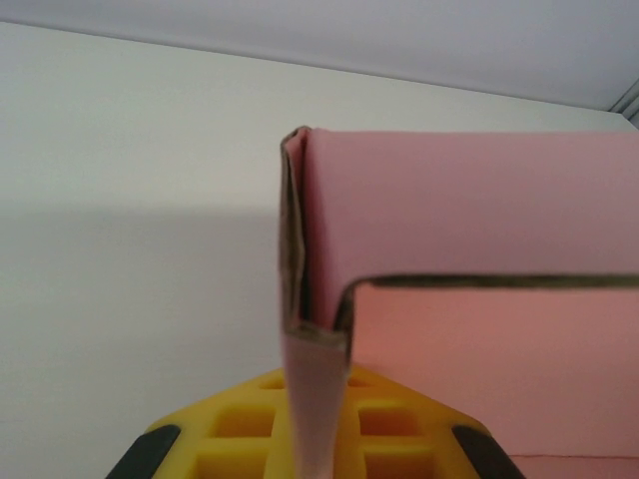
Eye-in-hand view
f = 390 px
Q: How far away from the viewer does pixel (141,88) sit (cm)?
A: 35.8
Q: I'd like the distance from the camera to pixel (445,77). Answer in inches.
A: 22.4
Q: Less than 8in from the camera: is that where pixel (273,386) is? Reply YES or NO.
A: YES
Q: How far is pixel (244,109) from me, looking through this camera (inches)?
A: 14.9
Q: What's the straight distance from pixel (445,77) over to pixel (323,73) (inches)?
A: 8.3
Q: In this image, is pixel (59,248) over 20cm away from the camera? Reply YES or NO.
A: YES
